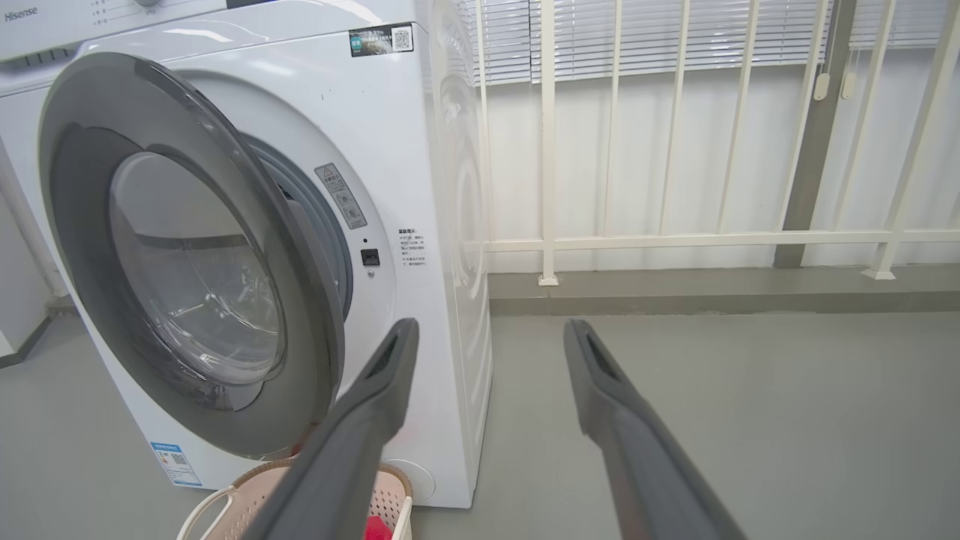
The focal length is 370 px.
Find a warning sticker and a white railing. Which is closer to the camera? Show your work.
Warning sticker: pixel (328, 173), depth ≈ 43.1 cm
White railing: pixel (544, 246), depth ≈ 119.0 cm
Depths: 43.1 < 119.0
Answer: warning sticker
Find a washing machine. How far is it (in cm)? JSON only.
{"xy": [241, 160], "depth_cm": 29.6}
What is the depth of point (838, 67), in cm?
96.4
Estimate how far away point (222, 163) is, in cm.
30.3
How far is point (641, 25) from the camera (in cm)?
103.5
